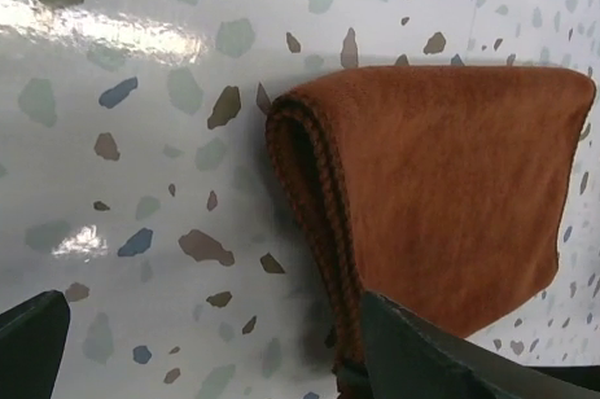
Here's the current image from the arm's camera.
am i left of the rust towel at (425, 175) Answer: Yes
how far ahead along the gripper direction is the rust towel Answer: About 12.0 cm.
